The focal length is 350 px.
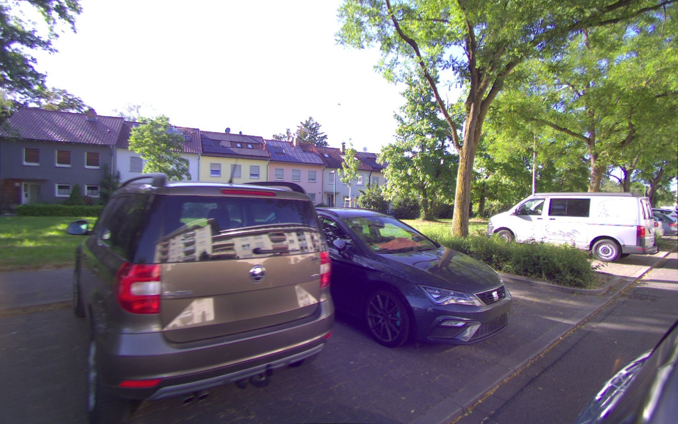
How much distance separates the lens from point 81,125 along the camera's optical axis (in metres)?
32.9

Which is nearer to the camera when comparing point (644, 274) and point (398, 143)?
point (644, 274)

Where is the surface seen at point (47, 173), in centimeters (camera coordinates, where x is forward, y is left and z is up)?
(3010, 2469, 284)

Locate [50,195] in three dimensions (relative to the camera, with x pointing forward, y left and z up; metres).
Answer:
(30.21, 24.48, 1.05)

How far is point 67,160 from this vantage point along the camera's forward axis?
30.8 meters

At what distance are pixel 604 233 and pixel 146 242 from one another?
41.7 ft

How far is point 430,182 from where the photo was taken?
2692 cm

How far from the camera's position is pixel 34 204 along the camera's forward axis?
82.6ft

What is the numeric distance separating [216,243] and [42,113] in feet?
132

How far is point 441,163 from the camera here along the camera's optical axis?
29.3 m

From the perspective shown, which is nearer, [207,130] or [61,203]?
[61,203]

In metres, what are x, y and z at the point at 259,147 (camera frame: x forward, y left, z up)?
(41.85, 9.00, 6.99)

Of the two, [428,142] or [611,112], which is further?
[428,142]

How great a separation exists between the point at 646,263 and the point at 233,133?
136 feet

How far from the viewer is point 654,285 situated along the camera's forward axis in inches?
275

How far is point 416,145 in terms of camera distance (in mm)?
28812

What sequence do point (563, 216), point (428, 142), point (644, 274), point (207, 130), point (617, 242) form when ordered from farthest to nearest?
point (207, 130) > point (428, 142) > point (563, 216) > point (617, 242) > point (644, 274)

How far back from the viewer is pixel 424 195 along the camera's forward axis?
30.4 metres

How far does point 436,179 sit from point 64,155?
31.9m

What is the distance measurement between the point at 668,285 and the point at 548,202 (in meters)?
4.89

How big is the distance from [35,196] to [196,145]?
14314 mm

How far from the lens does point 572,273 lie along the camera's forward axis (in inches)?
267

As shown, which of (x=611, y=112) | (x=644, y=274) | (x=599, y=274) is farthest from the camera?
(x=611, y=112)
